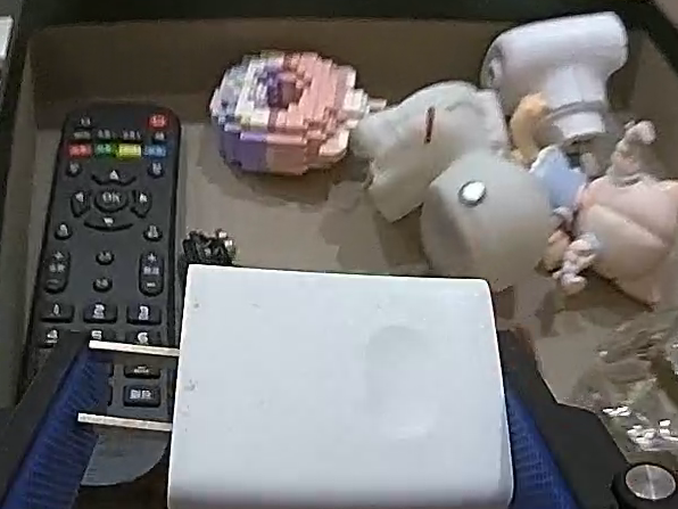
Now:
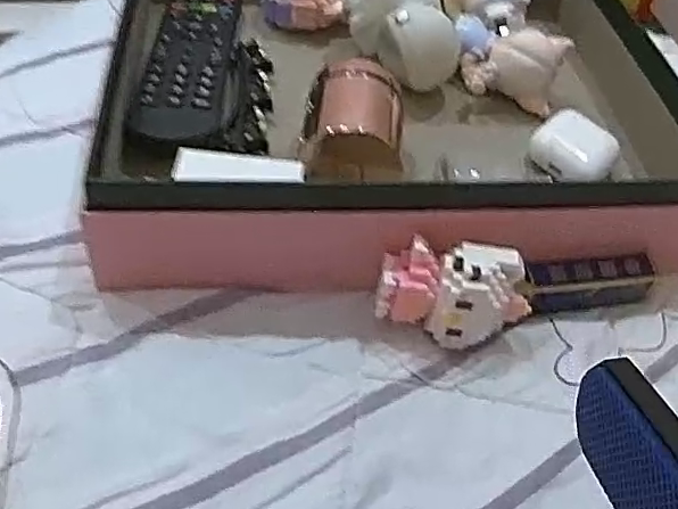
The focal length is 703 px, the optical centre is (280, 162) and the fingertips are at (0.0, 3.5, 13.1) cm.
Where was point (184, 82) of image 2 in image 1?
[106, 331]
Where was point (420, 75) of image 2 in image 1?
[493, 275]
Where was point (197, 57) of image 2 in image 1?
[121, 272]
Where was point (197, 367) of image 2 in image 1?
out of view
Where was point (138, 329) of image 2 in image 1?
out of view
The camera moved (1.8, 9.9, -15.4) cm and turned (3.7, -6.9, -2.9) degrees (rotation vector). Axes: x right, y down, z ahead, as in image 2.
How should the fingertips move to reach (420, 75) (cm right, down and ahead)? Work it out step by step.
Match in image 1: (493, 275)
Lens distortion: small
Corrected for the turn = (493, 275) rotated by (-3.7, 6.9, 2.9) degrees = (585, 342)
Shift in y = 342 − 75 = 267 px
Pixels from centre = 342 − 162 = 180 px
Depth = (focal length × move down − pixels from centre × move ahead) / shift = (703 × 9.9 − 180 × (-15.4)) / 267 = (6959.7 − (-2772)) / 267 = 9731.7 / 267 = 36.4 cm
Right of the camera ≈ 7.4 cm
Down from the camera ≈ -4.6 cm
From the fingertips = (right, down, depth) − fingertips = (7.4, -4.6, 36.4) − (0.0, 3.5, 13.1) = (7.4, -8.1, 23.3) cm
Would the fingertips close on that exact spot? no
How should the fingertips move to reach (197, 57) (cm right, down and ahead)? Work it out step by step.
Match in image 1: (121, 272)
Lens distortion: small
Corrected for the turn = (121, 272) rotated by (-3.7, 6.9, 2.9) degrees = (200, 310)
Shift in y = 310 − 57 = 253 px
Pixels from centre = 310 − 162 = 148 px
Depth = (focal length × move down − pixels from centre × move ahead) / shift = (703 × 9.9 − 148 × (-15.4)) / 253 = (6959.7 − (-2279.2)) / 253 = 9238.9 / 253 = 36.5 cm
Right of the camera = (x − centre x) × depth / focal length = (197 − 280) × 36.5 / 703 = -4.3 cm
Down from the camera = (y − centre y) × depth / focal length = (57 − 162) × 36.5 / 703 = -5.5 cm
From the fingertips = (right, down, depth) − fingertips = (-4.3, -5.5, 36.5) − (0.0, 3.5, 13.1) = (-4.3, -9.0, 23.4) cm
Would the fingertips close on that exact spot? no
